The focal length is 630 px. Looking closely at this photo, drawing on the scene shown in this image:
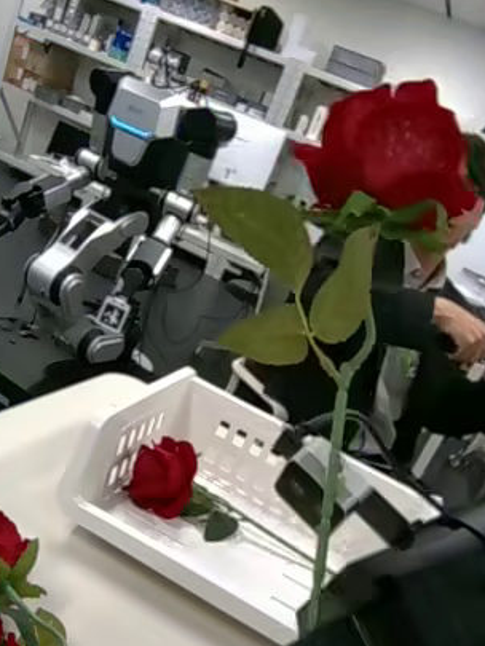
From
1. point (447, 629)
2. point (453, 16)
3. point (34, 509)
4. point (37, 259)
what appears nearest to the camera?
point (447, 629)

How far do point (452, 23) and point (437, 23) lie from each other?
0.112 metres

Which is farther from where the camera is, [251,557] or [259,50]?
[259,50]

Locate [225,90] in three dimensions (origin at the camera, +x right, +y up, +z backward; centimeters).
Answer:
(-15.8, 207.6, -588.6)

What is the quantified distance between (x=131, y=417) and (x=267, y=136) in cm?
241.7

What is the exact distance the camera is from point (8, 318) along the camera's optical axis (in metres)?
3.069

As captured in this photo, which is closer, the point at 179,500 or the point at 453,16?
the point at 179,500

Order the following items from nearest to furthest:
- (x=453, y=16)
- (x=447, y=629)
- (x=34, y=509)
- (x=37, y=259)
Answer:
(x=447, y=629)
(x=34, y=509)
(x=37, y=259)
(x=453, y=16)

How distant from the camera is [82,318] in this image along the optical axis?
2284 mm

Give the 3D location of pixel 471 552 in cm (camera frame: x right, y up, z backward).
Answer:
(9.6, -9.7, -25.7)

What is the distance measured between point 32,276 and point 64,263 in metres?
0.113

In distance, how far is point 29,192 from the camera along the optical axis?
2.122 m

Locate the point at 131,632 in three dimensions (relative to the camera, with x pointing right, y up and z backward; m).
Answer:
(-0.095, -0.267, -0.509)

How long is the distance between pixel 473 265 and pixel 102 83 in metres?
1.550

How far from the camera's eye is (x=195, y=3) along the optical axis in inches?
231.76

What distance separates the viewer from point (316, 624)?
0.266 m

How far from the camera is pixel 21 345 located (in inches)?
93.82

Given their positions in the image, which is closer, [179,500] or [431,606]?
[431,606]

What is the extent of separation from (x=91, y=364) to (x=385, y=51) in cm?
437.1

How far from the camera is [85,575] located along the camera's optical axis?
1.810ft

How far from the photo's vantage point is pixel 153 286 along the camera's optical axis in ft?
6.629

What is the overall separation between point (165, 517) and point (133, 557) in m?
0.075

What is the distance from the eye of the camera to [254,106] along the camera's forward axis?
5.819 meters
